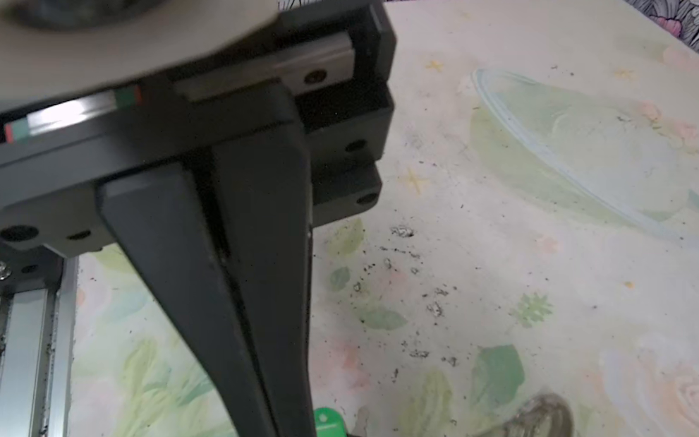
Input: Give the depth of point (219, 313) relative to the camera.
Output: 0.096m
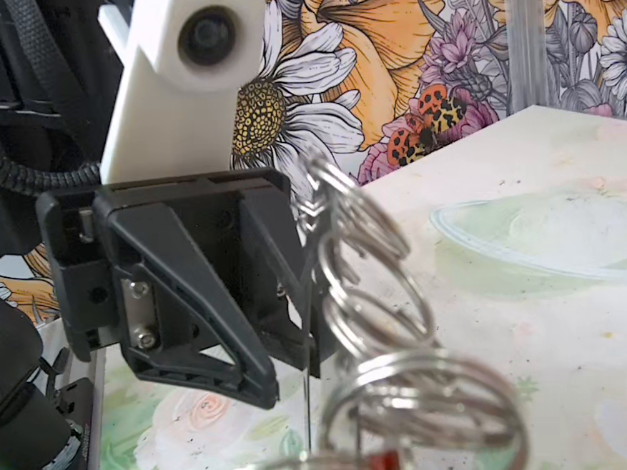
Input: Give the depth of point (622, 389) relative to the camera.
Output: 0.286m
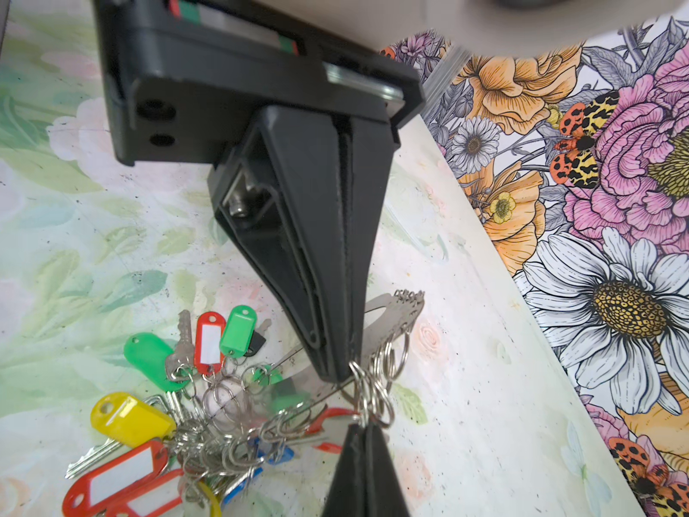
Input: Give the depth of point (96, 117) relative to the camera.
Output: 0.295m
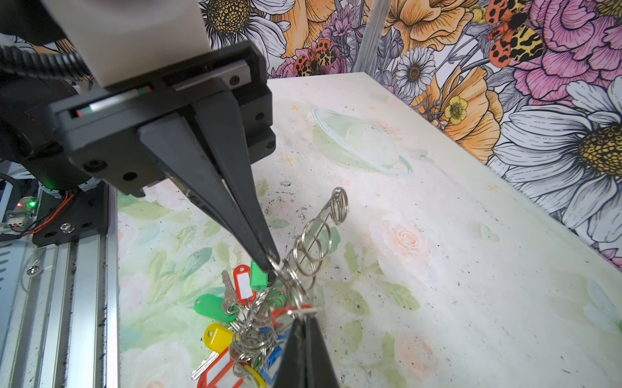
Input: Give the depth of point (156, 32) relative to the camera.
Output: 0.089m
